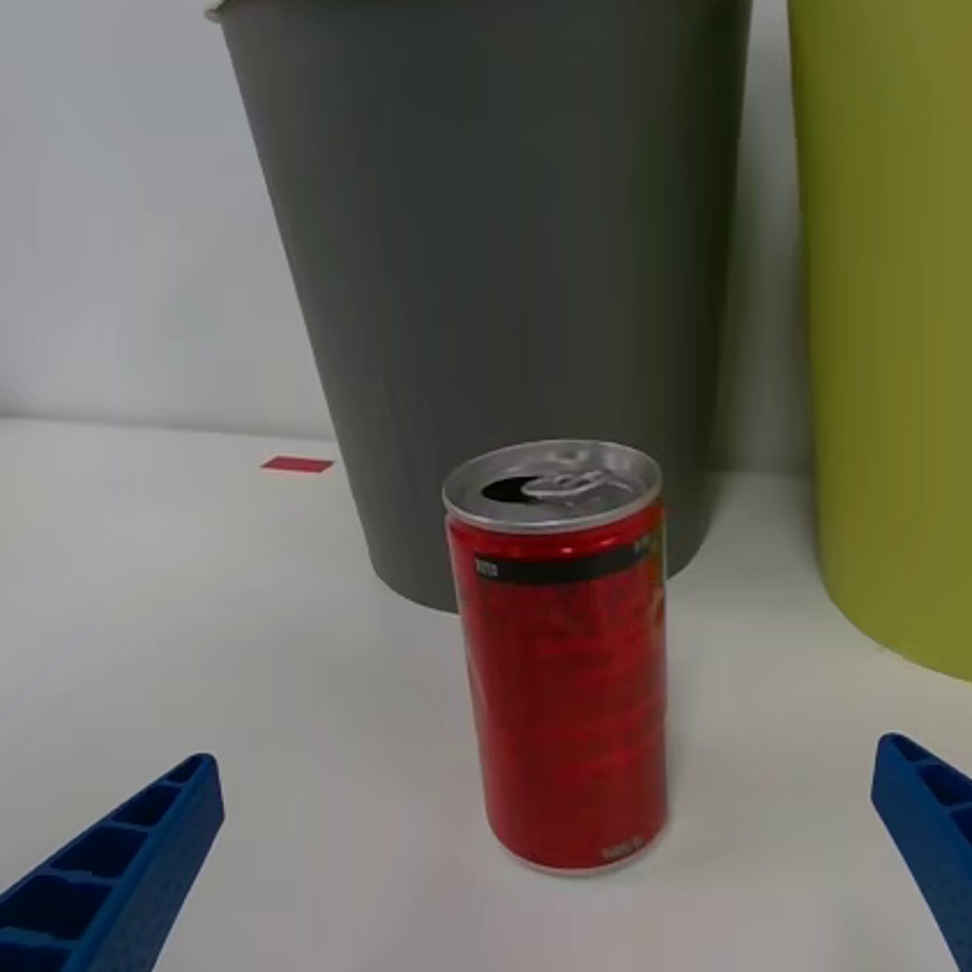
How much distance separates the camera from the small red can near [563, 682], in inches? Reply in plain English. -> The z-distance from the camera to the small red can near [563, 682] is 8.2 inches.
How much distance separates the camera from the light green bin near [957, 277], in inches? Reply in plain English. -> The z-distance from the camera to the light green bin near [957, 277] is 9.8 inches.
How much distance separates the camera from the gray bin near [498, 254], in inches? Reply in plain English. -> The z-distance from the camera to the gray bin near [498, 254] is 11.5 inches.
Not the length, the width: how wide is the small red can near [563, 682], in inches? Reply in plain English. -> From the image, the width of the small red can near [563, 682] is estimated at 1.9 inches.
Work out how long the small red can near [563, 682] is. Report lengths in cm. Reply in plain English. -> The longest measurement of the small red can near [563, 682] is around 11.3 centimeters.
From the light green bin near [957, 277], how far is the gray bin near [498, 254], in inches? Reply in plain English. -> The vector from the light green bin near [957, 277] to the gray bin near [498, 254] has a length of 5.4 inches.
